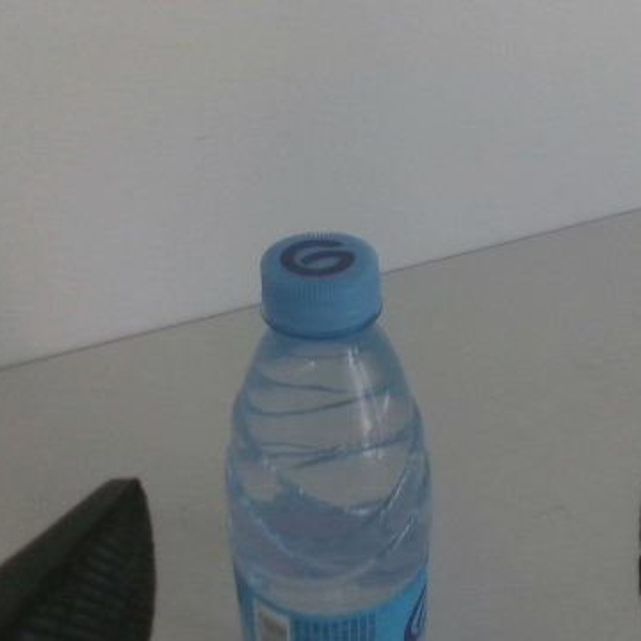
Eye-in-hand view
Compared with the bottle near (326,456), does the blue cap near (323,303) have more room between it and the photo's bottom edge? yes
If you convert top-origin pixel y to y-up coordinates using y' = height - y, which has the larger y', the bottle near (326,456) or the blue cap near (323,303)? the blue cap
